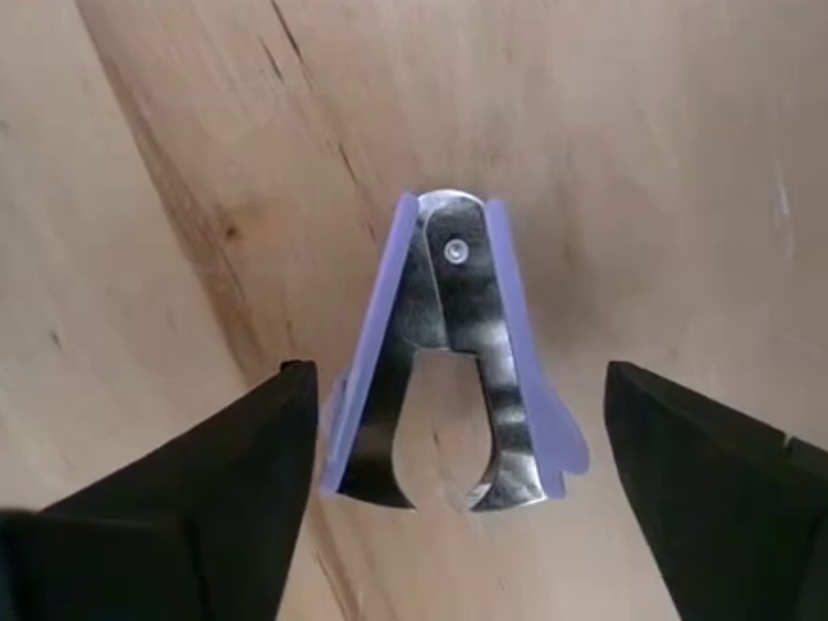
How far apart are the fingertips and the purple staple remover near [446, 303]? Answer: The straight-line distance between the gripper tips and the purple staple remover near [446, 303] is 1.8 cm.
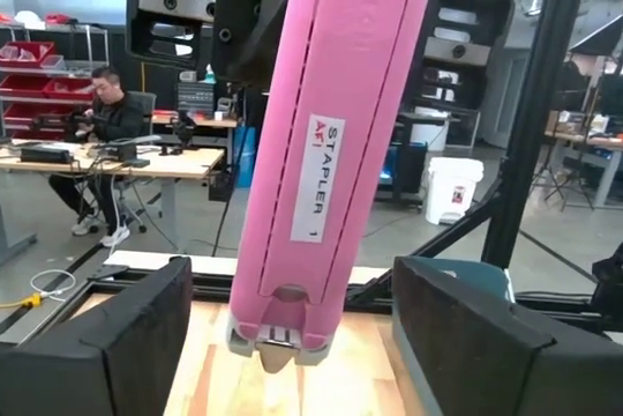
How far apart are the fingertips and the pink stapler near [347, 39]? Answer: The straight-line distance between the gripper tips and the pink stapler near [347, 39] is 6.6 cm.
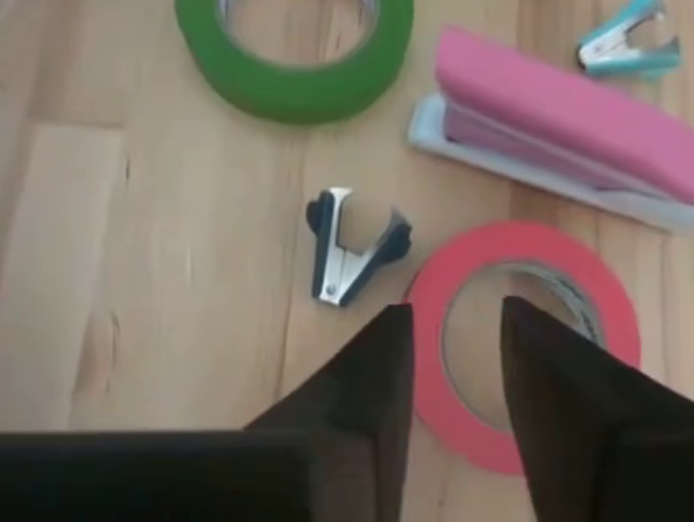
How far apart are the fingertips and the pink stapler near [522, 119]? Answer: The straight-line distance between the gripper tips and the pink stapler near [522, 119] is 13.6 cm.
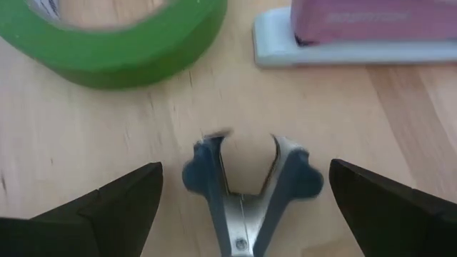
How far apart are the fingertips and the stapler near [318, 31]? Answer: The straight-line distance between the gripper tips and the stapler near [318, 31] is 6.9 cm.
